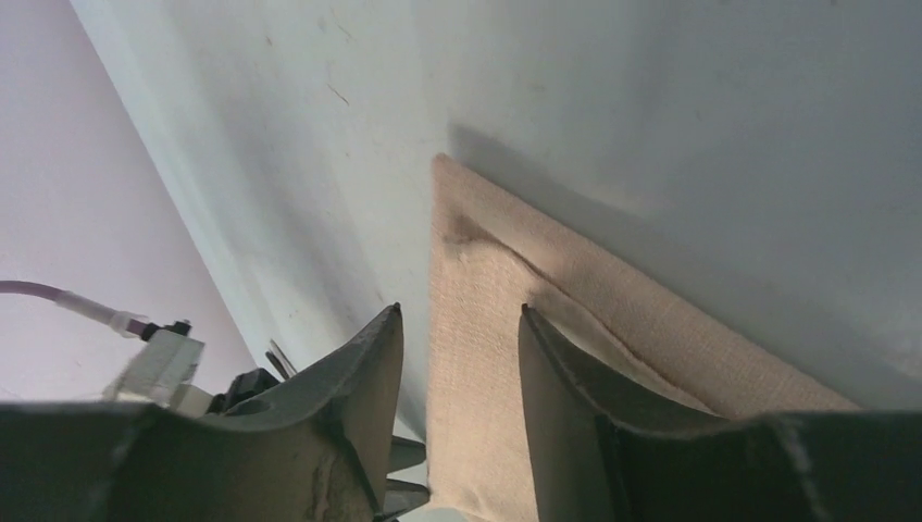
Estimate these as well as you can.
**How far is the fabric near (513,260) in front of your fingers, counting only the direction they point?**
8 mm.

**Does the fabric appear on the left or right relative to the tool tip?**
Right.

